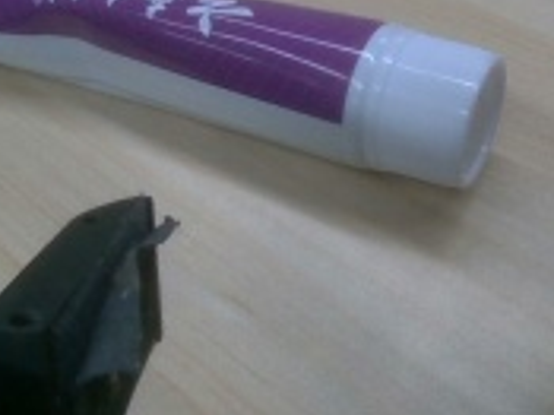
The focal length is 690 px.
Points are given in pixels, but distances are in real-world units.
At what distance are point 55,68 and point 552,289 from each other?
12.8cm

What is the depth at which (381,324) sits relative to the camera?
0.14m

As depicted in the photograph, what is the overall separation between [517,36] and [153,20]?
8.9 cm

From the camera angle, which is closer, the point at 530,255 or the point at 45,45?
the point at 530,255

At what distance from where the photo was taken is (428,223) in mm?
146

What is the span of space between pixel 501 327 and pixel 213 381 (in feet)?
0.19

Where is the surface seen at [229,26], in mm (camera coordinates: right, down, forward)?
(-9, -36, 139)

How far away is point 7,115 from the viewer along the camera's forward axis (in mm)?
187

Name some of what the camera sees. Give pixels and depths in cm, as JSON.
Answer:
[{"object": "tube", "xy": [169, 52], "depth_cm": 14.6}]

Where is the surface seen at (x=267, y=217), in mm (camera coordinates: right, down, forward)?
(-2, 2, 155)

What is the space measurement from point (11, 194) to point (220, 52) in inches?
2.73

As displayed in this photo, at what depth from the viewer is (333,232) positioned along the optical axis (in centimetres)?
15.0

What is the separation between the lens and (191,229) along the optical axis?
157 millimetres

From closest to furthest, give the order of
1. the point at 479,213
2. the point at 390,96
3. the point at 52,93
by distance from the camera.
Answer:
the point at 390,96 < the point at 479,213 < the point at 52,93

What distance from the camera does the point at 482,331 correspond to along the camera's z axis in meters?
0.13

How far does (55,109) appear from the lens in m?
0.18

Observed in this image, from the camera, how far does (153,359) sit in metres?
0.14

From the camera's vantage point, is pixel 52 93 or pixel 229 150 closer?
pixel 229 150
